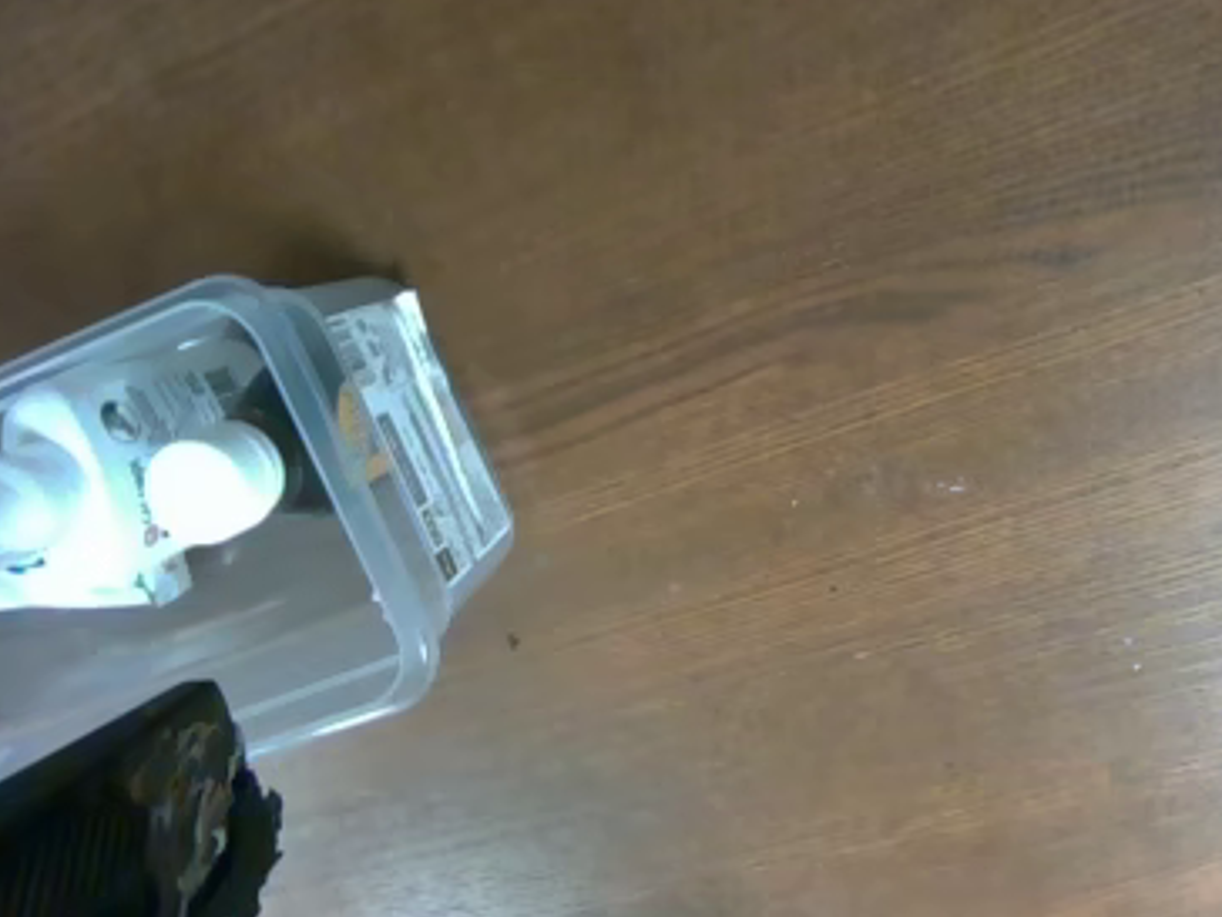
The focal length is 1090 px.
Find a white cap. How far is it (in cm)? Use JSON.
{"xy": [213, 482], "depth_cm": 28.6}
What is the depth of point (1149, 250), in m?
0.35
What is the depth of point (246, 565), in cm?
42.7
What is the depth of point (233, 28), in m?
0.38
